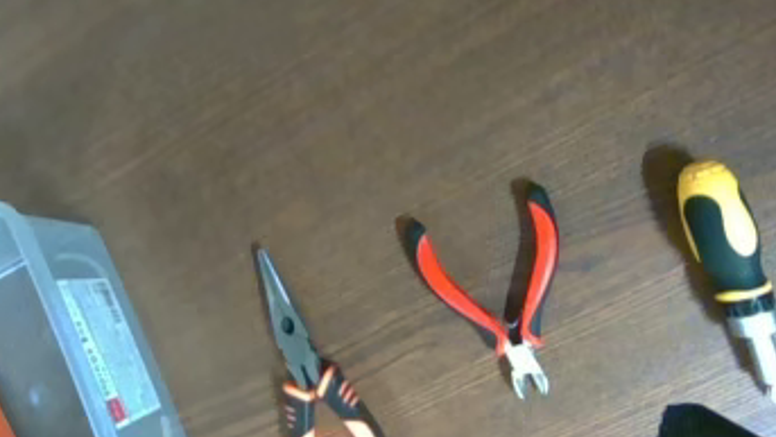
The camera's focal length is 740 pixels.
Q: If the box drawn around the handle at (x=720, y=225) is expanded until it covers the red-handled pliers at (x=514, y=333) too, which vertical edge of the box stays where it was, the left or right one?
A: Right.
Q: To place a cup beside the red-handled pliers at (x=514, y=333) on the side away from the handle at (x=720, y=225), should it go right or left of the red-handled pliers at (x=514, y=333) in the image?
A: Left.
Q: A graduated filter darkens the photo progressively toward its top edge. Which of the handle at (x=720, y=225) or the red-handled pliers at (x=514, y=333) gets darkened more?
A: The handle.
